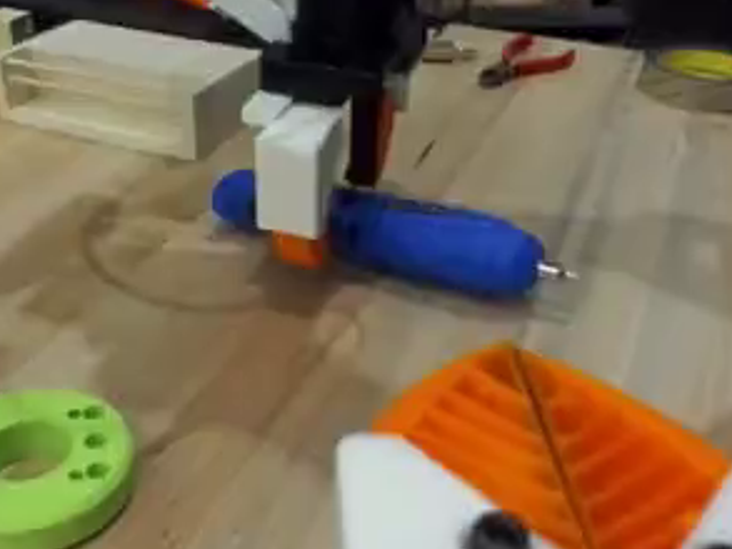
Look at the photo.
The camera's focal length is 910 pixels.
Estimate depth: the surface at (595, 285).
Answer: 21.9 inches.
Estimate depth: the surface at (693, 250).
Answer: 23.6 inches.
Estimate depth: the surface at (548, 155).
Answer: 28.2 inches.
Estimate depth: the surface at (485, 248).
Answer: 19.9 inches.
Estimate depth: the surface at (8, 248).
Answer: 21.7 inches.
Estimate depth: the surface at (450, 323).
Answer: 20.1 inches.
